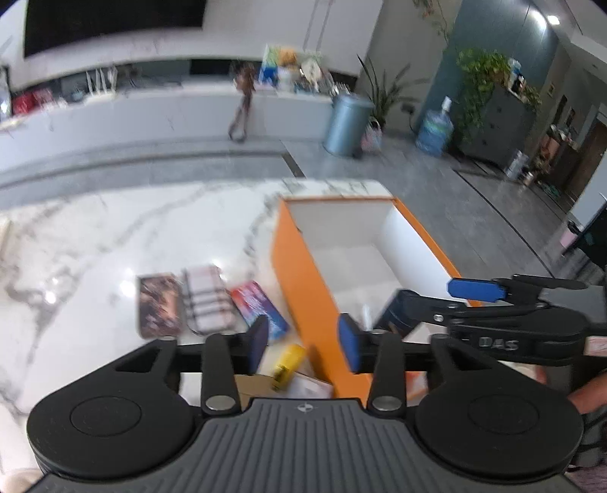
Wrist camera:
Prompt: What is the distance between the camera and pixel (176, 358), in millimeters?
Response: approximately 80 mm

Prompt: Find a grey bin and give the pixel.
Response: (347, 125)

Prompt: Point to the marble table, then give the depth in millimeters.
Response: (95, 242), 384 mm

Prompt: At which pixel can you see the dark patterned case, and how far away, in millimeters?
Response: (159, 305), 322 mm

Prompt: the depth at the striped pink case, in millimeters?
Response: approximately 350 mm

